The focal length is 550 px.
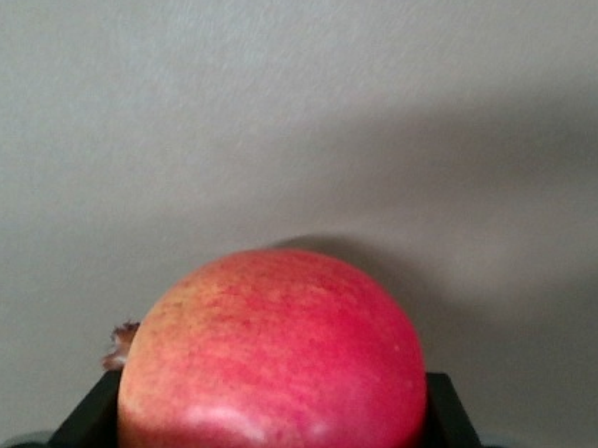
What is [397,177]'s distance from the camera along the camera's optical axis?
0.543ft

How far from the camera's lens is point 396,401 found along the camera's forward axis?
0.394 ft

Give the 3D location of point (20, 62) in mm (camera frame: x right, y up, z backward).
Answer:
(-92, 54, -182)

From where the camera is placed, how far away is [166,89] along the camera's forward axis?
174 mm

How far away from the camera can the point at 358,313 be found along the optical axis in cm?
12.6

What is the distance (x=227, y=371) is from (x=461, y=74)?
0.338ft

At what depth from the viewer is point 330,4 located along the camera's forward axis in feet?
0.52

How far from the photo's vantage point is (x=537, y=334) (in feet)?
0.55

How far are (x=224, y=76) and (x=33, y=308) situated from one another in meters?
0.11

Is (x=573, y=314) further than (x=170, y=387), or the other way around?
(x=573, y=314)

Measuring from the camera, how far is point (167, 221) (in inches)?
7.25

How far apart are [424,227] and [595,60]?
0.219ft

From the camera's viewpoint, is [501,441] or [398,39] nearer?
[398,39]

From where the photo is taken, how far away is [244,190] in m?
0.18

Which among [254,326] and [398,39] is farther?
[398,39]

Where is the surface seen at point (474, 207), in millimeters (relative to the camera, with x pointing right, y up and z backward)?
(52, 5, -163)

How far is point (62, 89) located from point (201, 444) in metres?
0.13
